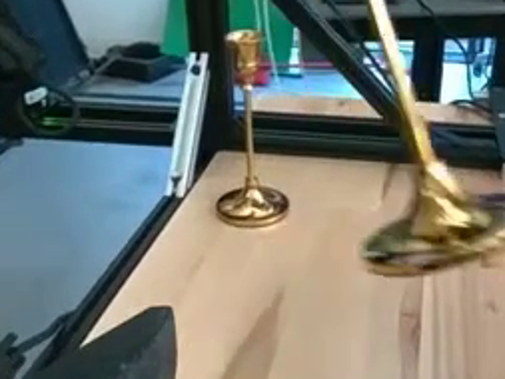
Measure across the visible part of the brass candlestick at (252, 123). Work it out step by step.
True size ≈ 16.7 cm
Edge pixels: (252, 30), (252, 226)
Apparent size = 226 − 30 = 196 px
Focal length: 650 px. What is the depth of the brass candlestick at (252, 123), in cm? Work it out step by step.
Depth = focal length × true size / apparent size = 650 × 16.7 / 196 = 55.4 cm
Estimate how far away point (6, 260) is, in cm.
208.9
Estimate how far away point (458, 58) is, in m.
1.106
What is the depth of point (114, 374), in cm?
7.9
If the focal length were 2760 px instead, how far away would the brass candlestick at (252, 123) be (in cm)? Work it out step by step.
Depth = focal length × true size / apparent size = 2760 × 16.7 / 196 = 235.2 cm
